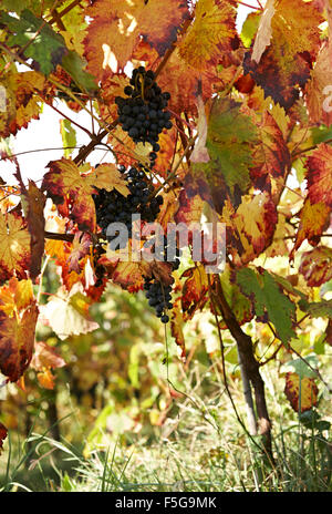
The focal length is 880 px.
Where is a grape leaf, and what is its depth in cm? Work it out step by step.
Pixel: (228, 152)
Edges: (219, 212), (230, 100)
Size in pixels = √((230 - 219)² + (212 - 100)²) = 113 px
Real size ≈ 16.2 cm
Depth = focal length × real size / size in pixels = 880 × 16.2 / 113 = 126.2 cm
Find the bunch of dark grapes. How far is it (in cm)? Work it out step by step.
Pixel: (144, 110)
Edges: (139, 67), (152, 165)
Size in pixels = √((152 - 139)² + (165 - 67)²) = 99 px
Real size ≈ 14.7 cm
Depth = focal length × real size / size in pixels = 880 × 14.7 / 99 = 130.7 cm
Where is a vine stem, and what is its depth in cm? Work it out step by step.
Pixel: (248, 368)
Edges: (217, 275), (272, 463)
Size in pixels = √((272 - 217)² + (463 - 275)²) = 196 px
Real size ≈ 40.2 cm
Depth = focal length × real size / size in pixels = 880 × 40.2 / 196 = 180.5 cm
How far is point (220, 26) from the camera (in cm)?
129.3
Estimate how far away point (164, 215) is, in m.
1.481
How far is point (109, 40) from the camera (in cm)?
123.4
